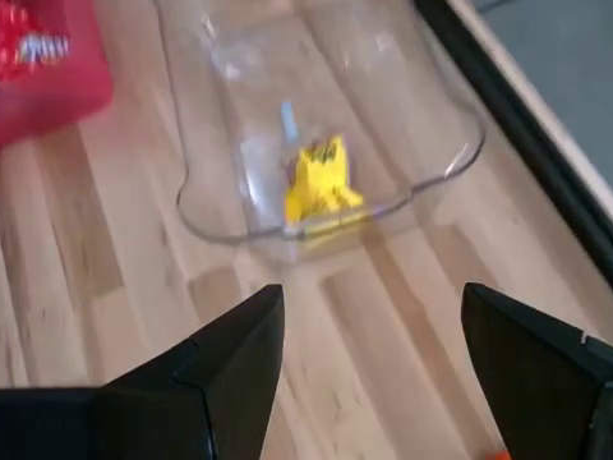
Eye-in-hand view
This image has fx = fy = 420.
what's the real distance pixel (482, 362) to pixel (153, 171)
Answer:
32.7 cm.
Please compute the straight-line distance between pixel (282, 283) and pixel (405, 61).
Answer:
21.8 cm.
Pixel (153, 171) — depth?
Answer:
36.0 cm.
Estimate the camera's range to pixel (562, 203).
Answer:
29.1 cm.
